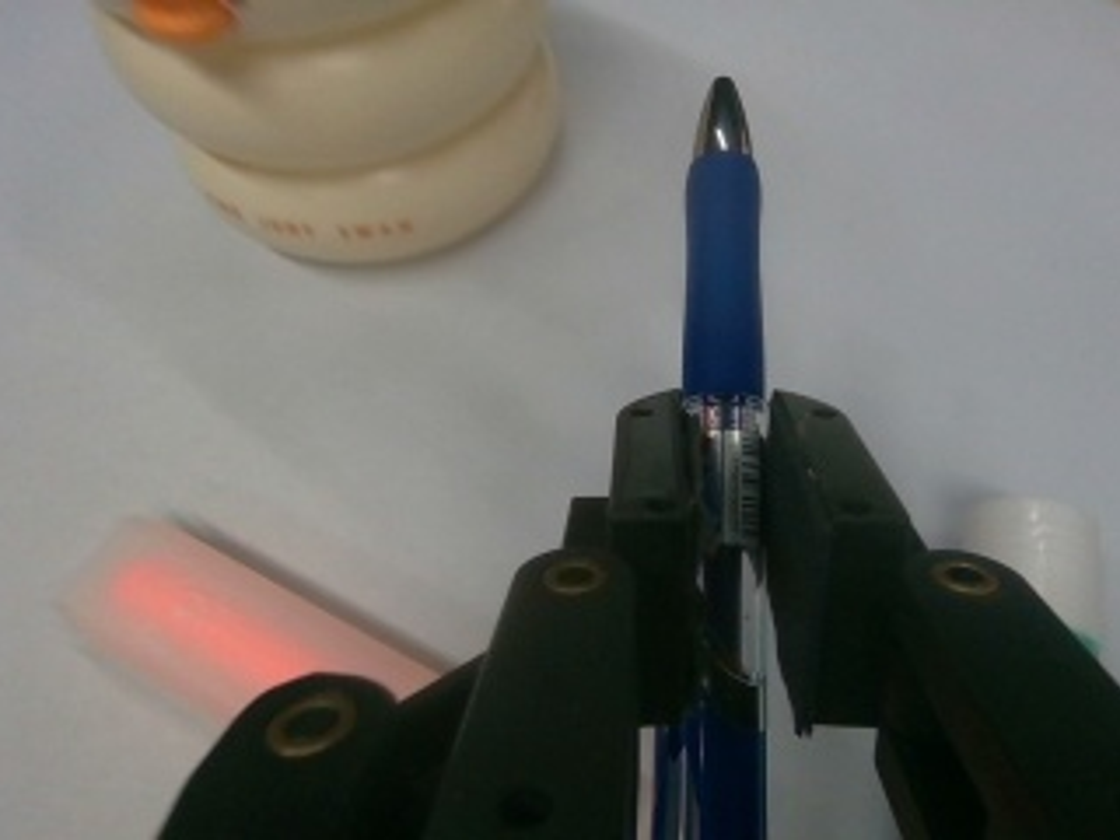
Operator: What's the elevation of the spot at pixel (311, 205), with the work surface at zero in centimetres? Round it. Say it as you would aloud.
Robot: Three centimetres
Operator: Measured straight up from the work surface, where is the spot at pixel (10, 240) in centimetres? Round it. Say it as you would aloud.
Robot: Zero centimetres
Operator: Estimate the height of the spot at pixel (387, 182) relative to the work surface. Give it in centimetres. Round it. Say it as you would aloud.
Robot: Three centimetres
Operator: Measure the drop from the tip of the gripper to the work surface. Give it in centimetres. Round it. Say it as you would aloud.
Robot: Six centimetres
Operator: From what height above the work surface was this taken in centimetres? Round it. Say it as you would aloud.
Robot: Sixteen centimetres
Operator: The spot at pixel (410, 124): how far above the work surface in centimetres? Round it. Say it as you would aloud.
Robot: Five centimetres
